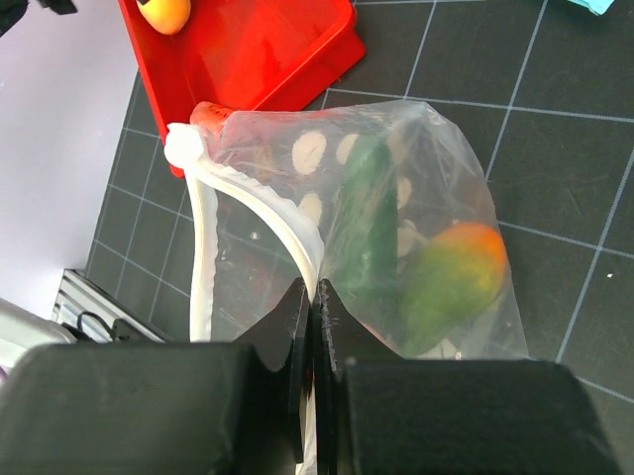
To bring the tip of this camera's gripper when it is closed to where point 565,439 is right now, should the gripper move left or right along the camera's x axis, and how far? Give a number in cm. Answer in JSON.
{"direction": "right", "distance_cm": 2.2}

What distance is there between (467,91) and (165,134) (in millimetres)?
373

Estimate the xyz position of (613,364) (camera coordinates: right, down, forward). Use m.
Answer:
(0.236, 0.102, 0.307)

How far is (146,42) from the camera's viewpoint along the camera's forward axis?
1.926 feet

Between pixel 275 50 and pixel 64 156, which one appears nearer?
pixel 275 50

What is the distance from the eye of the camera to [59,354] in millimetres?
33

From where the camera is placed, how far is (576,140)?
33.5 centimetres

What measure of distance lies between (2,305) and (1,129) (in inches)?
14.08

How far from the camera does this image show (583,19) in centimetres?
34.1

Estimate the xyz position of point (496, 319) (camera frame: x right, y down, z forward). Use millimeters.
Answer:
(161, 74, 349)

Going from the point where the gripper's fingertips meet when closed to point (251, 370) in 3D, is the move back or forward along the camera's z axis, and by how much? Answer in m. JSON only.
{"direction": "back", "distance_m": 0.113}

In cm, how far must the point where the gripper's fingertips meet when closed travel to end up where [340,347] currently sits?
7.0

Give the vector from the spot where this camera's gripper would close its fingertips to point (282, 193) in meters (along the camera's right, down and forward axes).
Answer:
(-0.010, -0.033, -0.012)

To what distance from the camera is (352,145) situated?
211 mm

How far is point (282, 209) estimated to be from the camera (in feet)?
0.421

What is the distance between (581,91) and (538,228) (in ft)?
0.409

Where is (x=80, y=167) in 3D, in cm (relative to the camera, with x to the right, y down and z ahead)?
(-44.7, -13.0, 72.3)

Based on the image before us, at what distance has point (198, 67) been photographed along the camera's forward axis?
0.603 m

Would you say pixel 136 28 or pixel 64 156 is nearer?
pixel 136 28

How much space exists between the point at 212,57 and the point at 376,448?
65.1 cm

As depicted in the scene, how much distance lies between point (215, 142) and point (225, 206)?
29mm

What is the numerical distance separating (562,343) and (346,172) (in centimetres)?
26.1

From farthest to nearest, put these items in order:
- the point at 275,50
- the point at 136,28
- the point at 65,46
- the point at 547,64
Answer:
the point at 65,46
the point at 136,28
the point at 275,50
the point at 547,64

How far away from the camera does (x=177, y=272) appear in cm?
59.1

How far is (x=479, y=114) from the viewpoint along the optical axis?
380mm

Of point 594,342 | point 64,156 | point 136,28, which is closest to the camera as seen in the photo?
point 594,342

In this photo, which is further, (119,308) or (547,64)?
(119,308)
